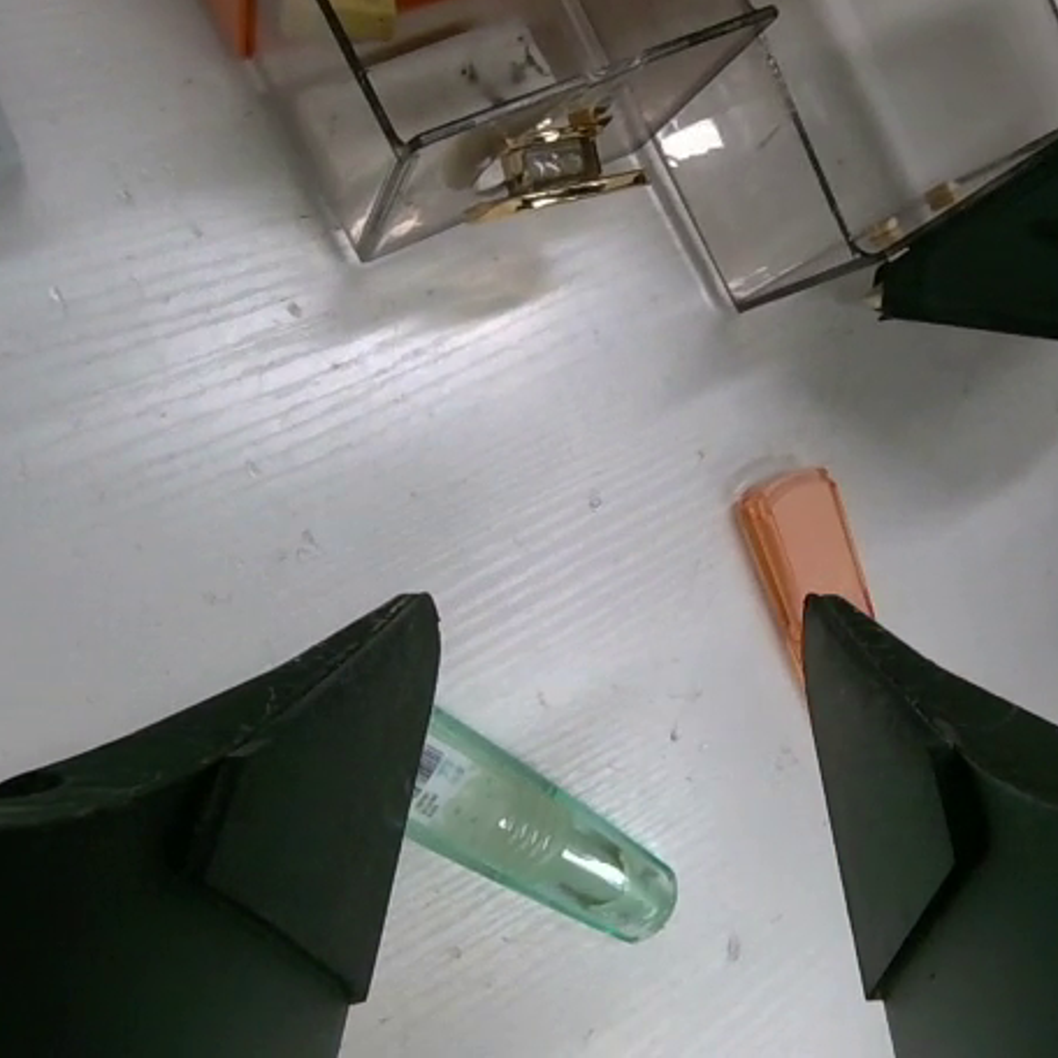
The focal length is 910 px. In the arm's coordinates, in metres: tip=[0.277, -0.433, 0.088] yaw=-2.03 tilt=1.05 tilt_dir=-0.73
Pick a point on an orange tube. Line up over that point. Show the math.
Orange tube: at (808, 560)
Going straight down, the gripper lands at: (495, 610)
Offset right in the picture ≈ 0.080 m
Offset up in the picture ≈ 0.013 m
Picture right, in the arm's axes = (cos(yaw), sin(yaw)) = (cos(-2.03), sin(-2.03)) = (-0.443, -0.896)
Picture up, in the arm's axes = (-sin(yaw), cos(yaw)) = (0.896, -0.443)
Move = offset right × picture right + offset up × picture up = 0.080 × (-0.443, -0.896) + 0.013 × (0.896, -0.443) = (-0.024, -0.077) m
Target = tip + move = (0.277, -0.433) + (-0.024, -0.077) = (0.253, -0.510) m
Length of the move = √((-0.024)² + (-0.077)²) = 0.081 m
Lined up to begin with (within 0.02 m)? 0.081 ≥ 0.02, so no
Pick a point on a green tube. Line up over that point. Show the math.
Green tube: at (548, 841)
Going straight down, the gripper lands at: (495, 610)
Offset right in the picture ≈ 0.011 m
Offset up in the picture ≈ -0.054 m
Picture right, in the arm's axes = (cos(yaw), sin(yaw)) = (cos(-2.03), sin(-2.03)) = (-0.443, -0.896)
Picture up, in the arm's axes = (-sin(yaw), cos(yaw)) = (0.896, -0.443)
Move = offset right × picture right + offset up × picture up = 0.011 × (-0.443, -0.896) + (-0.054) × (0.896, -0.443) = (-0.053, 0.014) m
Target = tip + move = (0.277, -0.433) + (-0.053, 0.014) = (0.224, -0.419) m
Length of the move = √((-0.053)² + 0.014²) = 0.055 m
Lined up to begin with (within 0.02 m)? 0.055 ≥ 0.02, so no
